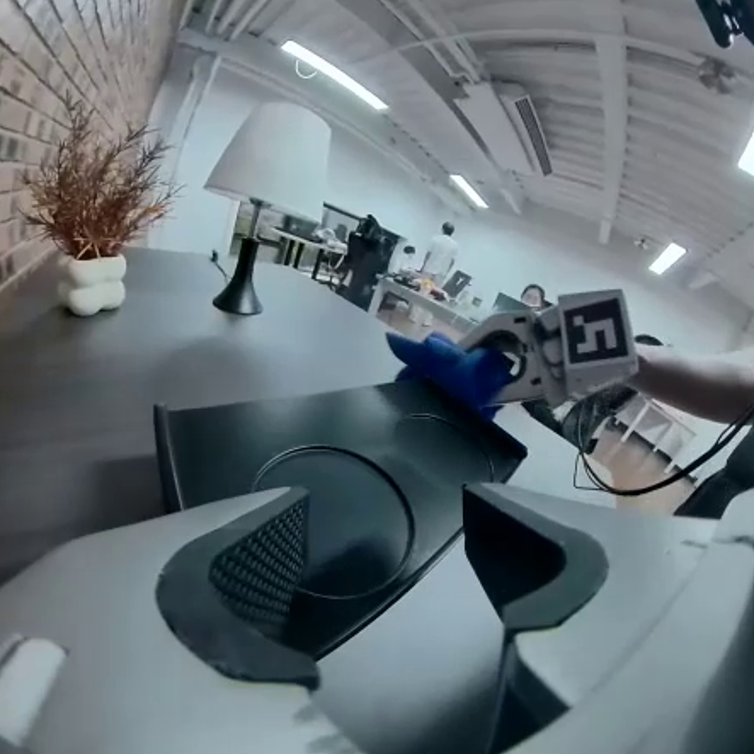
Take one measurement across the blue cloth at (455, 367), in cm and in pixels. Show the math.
Real span ≈ 14.3 cm
Endpoints: (386, 338), (501, 387)
Span in the image = √((501 - 386)² + (387 - 338)²) = 125 px
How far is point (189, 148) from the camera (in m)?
2.062
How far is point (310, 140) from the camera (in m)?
0.332
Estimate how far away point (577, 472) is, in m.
0.383
